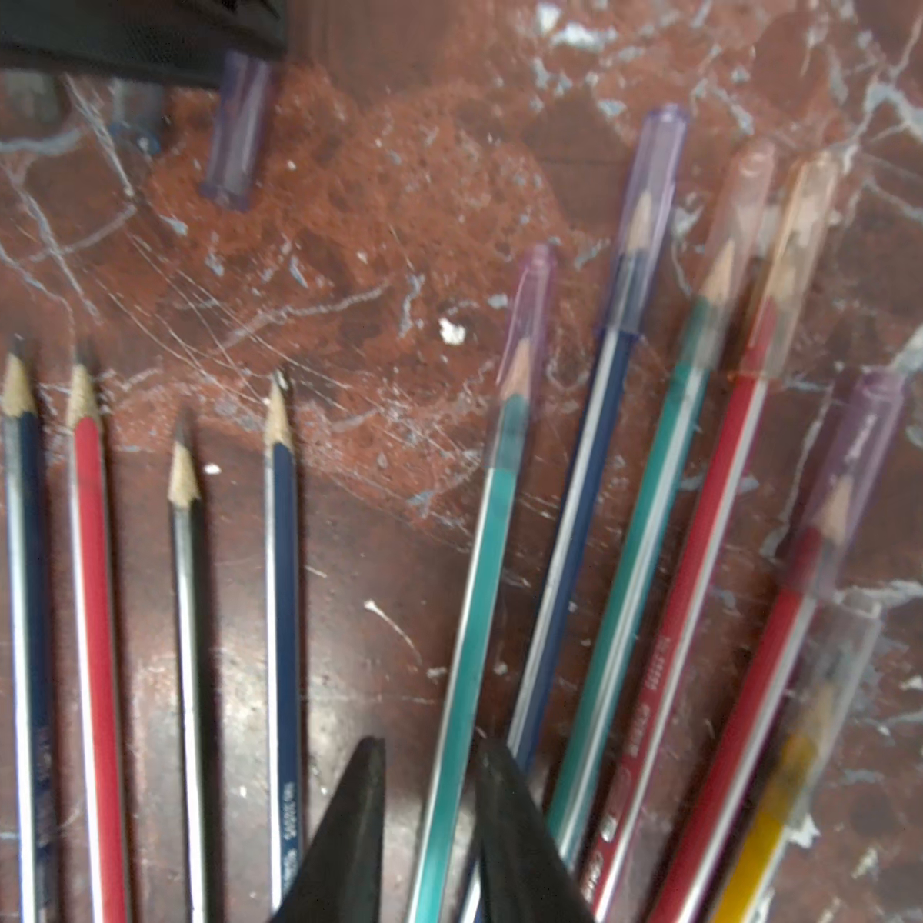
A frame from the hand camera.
(1) If we only count the gripper's forward direction, how far is the teal pencil seen at (533, 293) from the fingertips (metres)? Answer in a sentence.
Solution: In the pointing direction, the distance still to close between the jaws and the teal pencil seen at (533, 293) is 0.062 meters.
(2) Give the lateral move that would center the gripper on the teal pencil seen at (533, 293). Answer in metres. Answer in a sentence.
Solution: For the fingers to line up with the teal pencil seen at (533, 293), the hand should shift 0.023 meters to the right.
(3) quick one: wrist camera frame, up or down for the fingers to point at the teal pencil seen at (533, 293)
Answer in a sentence.
Solution: For pointing at the teal pencil seen at (533, 293), the required shift in the wrist image is up.
